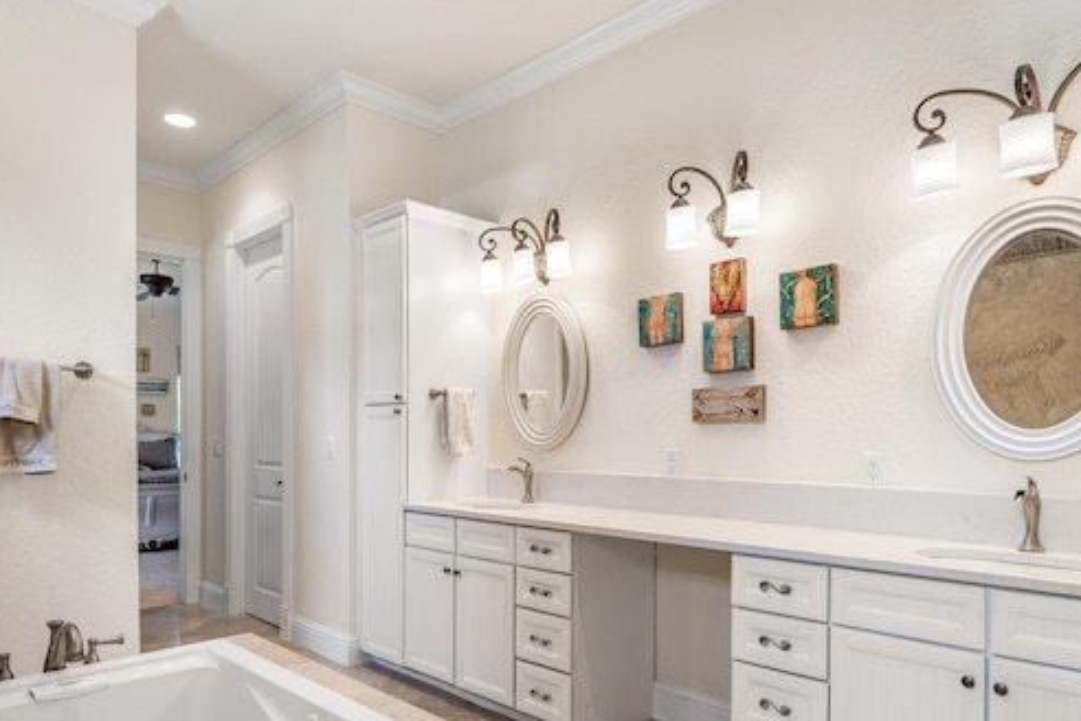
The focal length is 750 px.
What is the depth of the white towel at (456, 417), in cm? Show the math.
Edge pixels: (454, 387), (462, 455)
Actual size ≈ 32.3 cm
Apparent size = √((462 − 454)² + (455 − 387)²) = 68 px
Depth = focal length × actual size ÷ apparent size = 750 × 32.3 ÷ 68 = 356.2 cm
